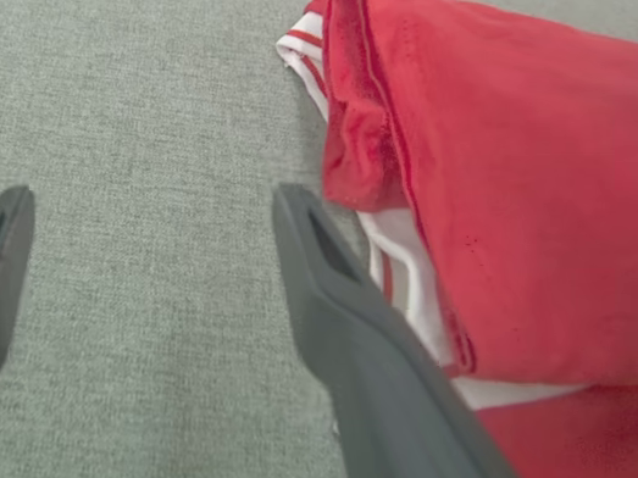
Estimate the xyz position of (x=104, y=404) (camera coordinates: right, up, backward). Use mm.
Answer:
(-53, -43, -147)

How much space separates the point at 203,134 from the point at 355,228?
0.06 meters

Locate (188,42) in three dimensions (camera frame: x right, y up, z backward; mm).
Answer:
(-52, 82, -238)

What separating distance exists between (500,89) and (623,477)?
11.4cm

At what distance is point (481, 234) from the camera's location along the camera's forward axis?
0.596 ft

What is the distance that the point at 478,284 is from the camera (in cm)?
17.3

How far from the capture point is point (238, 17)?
26.2 cm

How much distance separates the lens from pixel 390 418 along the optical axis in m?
0.08

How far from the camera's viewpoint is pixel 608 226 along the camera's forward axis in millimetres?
194

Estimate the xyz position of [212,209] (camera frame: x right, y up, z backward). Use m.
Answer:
(-0.033, 0.009, -0.191)

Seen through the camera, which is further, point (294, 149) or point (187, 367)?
point (294, 149)

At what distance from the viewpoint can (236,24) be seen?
25.7 centimetres

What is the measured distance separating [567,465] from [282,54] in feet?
0.56

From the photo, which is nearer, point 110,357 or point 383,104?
point 110,357

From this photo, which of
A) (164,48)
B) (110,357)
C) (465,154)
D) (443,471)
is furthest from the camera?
(164,48)

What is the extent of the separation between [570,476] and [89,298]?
0.430 ft

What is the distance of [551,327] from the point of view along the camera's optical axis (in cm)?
17.3

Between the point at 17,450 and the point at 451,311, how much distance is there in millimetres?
115

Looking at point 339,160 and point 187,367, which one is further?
point 339,160

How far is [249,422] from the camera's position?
0.519ft

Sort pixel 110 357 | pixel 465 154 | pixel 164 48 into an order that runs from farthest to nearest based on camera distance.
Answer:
pixel 164 48 → pixel 465 154 → pixel 110 357

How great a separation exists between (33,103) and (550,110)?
0.17 m

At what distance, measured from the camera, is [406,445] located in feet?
0.24
